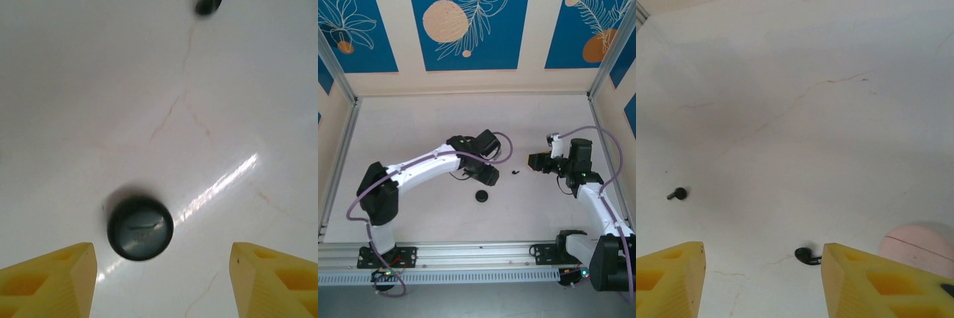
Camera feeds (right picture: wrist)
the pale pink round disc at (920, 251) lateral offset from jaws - 0.111 m right.
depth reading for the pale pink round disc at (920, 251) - 0.183 m.
